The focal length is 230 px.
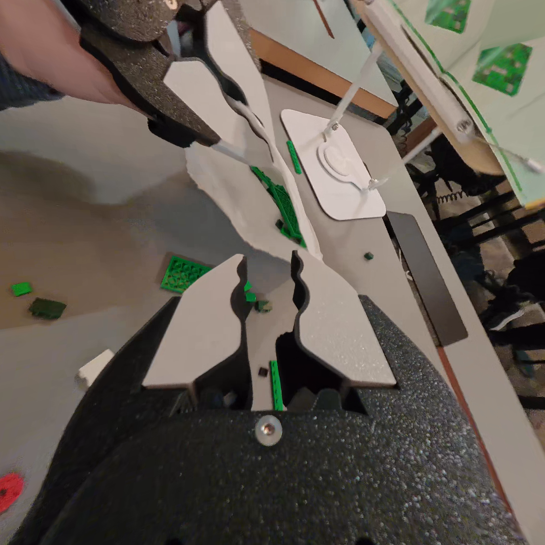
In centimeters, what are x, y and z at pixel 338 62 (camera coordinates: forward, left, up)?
(47.7, -13.7, 43.8)

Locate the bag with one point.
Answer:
(224,188)

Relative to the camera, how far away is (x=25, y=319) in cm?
15.9

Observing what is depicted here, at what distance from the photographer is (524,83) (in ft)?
0.707

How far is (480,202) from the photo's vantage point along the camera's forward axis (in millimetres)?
3065

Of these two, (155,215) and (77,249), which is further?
(155,215)

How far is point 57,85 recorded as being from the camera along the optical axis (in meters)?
0.135

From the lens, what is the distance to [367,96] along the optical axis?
50.8 cm

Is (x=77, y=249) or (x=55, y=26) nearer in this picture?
(x=55, y=26)

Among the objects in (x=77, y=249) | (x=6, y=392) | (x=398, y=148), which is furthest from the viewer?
(x=398, y=148)

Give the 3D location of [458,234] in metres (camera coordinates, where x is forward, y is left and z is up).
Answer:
(1.670, -1.361, 0.277)

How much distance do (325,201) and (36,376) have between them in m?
0.363

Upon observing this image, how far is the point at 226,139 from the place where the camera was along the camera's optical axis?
15.1cm

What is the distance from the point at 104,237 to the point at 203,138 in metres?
0.131

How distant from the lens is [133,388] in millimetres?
62

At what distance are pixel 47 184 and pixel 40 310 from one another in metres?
0.112

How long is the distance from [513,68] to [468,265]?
182.0cm

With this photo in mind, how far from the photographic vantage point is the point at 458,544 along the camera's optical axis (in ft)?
0.119
